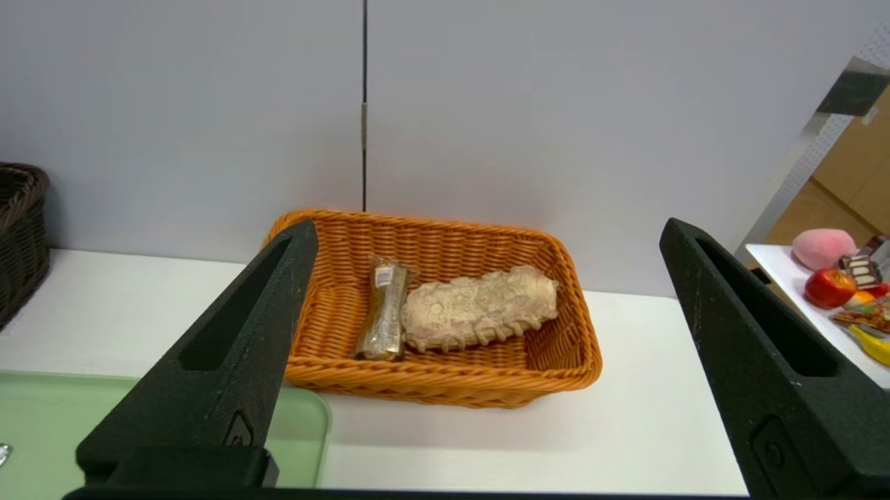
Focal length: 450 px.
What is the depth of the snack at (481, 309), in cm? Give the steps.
True span ≈ 14.2 cm
Opposite edges: (403, 324), (555, 295)
Span in the image = √((555 − 403)² + (324 − 295)²) = 155 px
Depth = focal length × true span ÷ span in the image = 450 × 14.2 ÷ 155 = 41.2 cm
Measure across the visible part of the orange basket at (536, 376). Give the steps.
True span ≈ 18.1 cm
Opposite edges: (424, 403), (442, 221)
Span in the image = √((442 − 424)² + (403 − 221)²) = 183 px
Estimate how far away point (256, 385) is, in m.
0.09
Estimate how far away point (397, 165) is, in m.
0.44
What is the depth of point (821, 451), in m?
0.07
